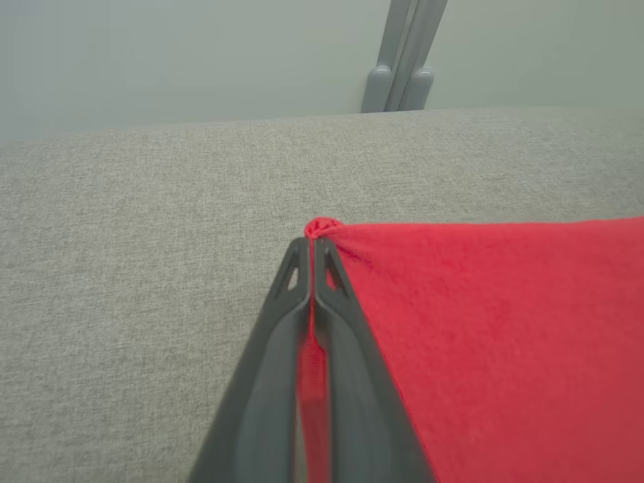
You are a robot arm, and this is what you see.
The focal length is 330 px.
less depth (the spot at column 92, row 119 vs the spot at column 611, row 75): spot at column 92, row 119
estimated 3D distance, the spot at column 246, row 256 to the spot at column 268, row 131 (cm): 11
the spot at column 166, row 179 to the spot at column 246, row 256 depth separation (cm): 3
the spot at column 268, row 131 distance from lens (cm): 23
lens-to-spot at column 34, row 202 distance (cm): 18
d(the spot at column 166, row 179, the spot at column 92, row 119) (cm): 44
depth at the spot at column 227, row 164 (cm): 20
